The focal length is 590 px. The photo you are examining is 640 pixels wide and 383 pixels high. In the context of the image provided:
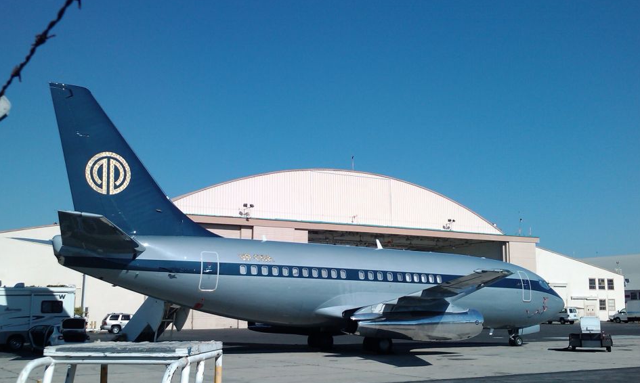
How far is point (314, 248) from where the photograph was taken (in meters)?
20.9

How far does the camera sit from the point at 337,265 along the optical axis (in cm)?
2045

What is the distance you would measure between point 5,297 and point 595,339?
2245cm

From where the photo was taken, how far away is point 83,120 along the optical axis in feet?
55.7

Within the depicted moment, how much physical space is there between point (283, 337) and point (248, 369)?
16.2 m

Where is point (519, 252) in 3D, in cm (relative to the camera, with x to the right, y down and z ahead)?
(1654, 508, 4881)

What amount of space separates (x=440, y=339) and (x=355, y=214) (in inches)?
1013

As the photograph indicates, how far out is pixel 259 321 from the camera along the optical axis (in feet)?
64.4

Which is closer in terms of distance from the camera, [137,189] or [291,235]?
[137,189]

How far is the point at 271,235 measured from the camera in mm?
40259

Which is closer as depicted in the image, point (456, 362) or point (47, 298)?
point (456, 362)

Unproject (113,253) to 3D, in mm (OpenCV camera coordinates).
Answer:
(-5694, 1710, 16327)

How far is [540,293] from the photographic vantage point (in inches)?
991

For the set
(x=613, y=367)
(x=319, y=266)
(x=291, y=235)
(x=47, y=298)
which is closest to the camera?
(x=613, y=367)

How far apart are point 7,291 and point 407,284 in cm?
1546

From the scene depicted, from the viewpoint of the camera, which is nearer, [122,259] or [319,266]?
[122,259]

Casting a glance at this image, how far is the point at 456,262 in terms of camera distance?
2398 centimetres

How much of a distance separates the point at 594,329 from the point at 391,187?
2499cm

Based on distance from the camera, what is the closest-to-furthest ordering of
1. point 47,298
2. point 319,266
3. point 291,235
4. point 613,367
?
1. point 613,367
2. point 319,266
3. point 47,298
4. point 291,235

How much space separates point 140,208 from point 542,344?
59.5ft

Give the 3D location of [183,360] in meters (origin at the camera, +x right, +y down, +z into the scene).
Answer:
(-1.08, 1.34, 4.68)

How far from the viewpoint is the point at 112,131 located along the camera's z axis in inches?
687

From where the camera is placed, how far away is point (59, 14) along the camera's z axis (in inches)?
117
